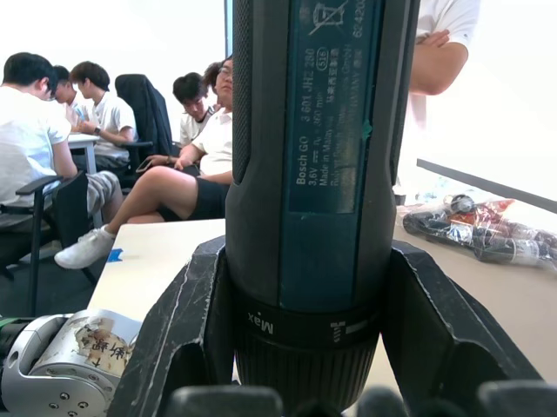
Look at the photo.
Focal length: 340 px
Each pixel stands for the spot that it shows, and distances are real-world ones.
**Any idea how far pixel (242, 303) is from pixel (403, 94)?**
0.053 m

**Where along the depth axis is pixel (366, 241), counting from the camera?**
0.066 m

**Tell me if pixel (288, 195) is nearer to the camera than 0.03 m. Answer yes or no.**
No

